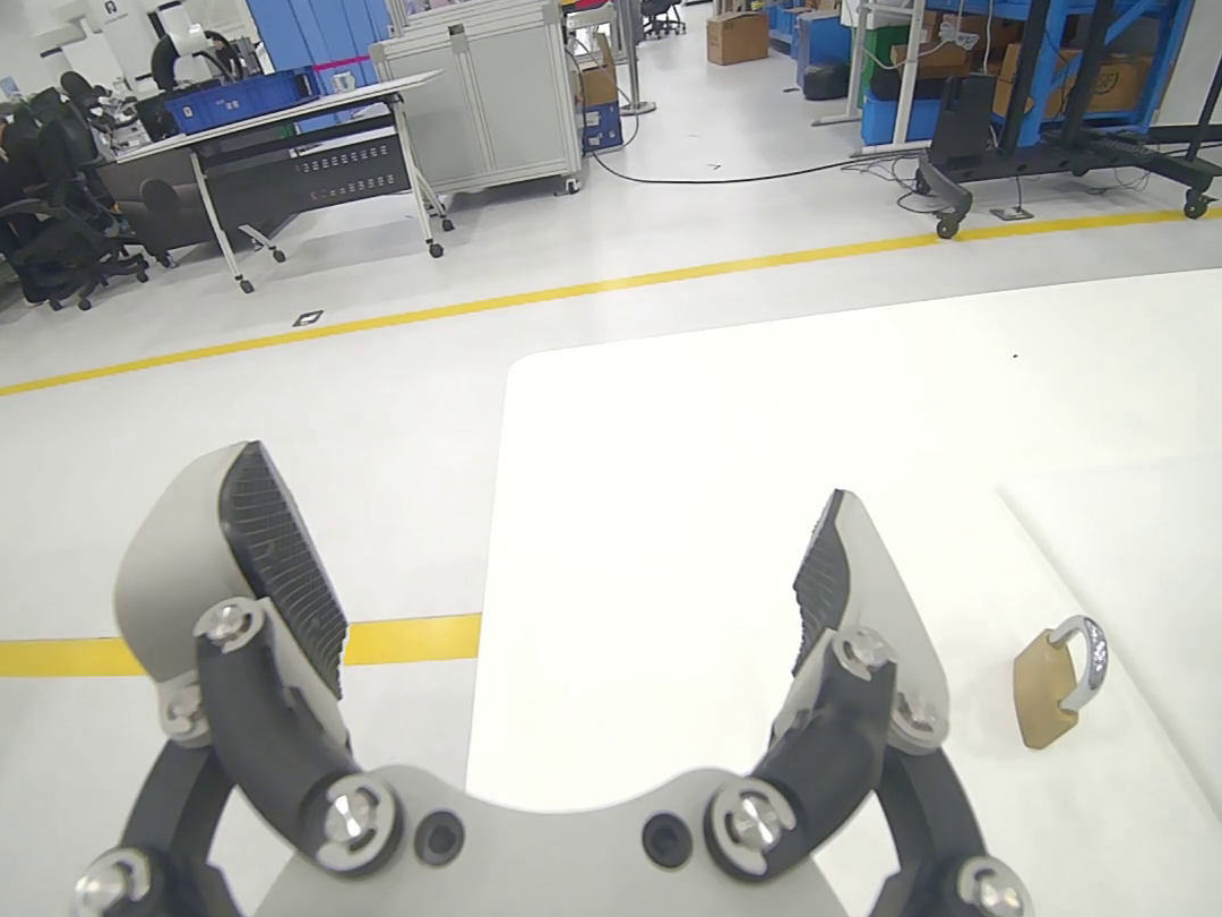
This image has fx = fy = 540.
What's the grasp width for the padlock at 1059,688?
That'd be about 3.5 cm.
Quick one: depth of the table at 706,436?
It's 41.2 cm away.
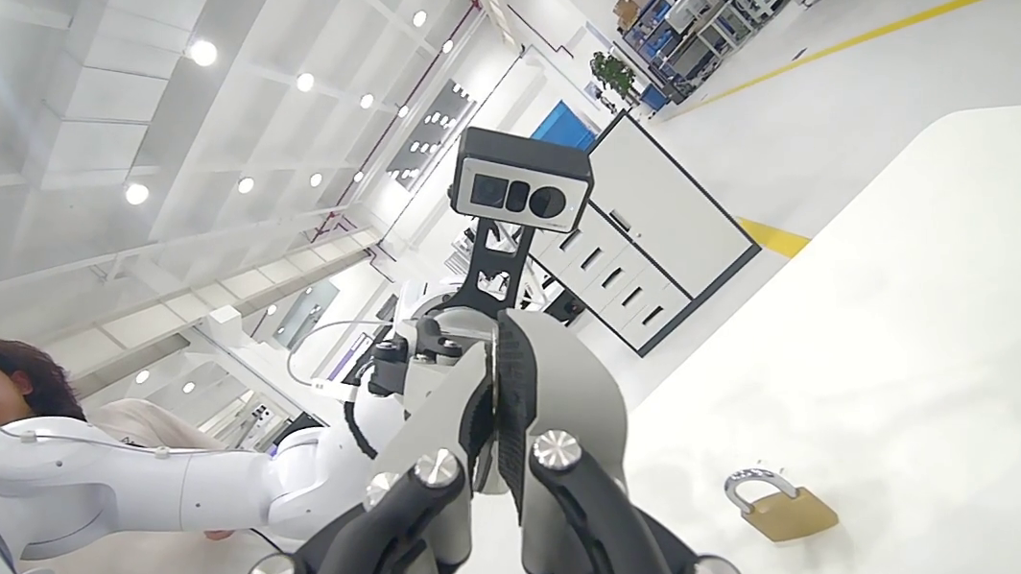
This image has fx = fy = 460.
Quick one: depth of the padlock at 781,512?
It's 27.3 cm away.
